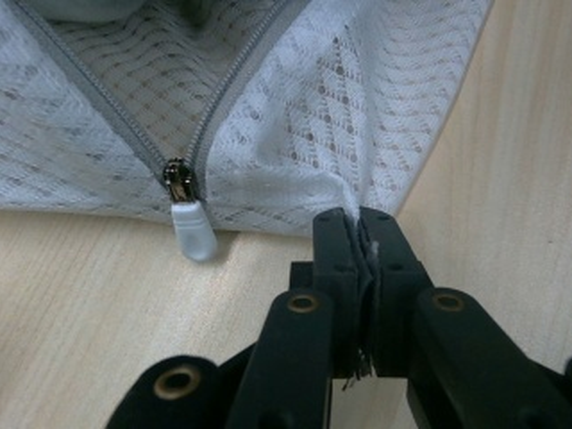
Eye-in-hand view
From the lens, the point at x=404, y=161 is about 111 millimeters away.
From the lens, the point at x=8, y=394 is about 112 millimeters away.
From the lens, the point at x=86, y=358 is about 112 millimeters away.
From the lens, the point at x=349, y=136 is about 104 millimeters away.
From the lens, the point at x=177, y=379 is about 58 millimeters away.
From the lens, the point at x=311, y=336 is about 61 millimeters away.
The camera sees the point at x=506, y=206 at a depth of 113 millimeters.
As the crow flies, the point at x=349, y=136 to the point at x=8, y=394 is 117 millimeters.
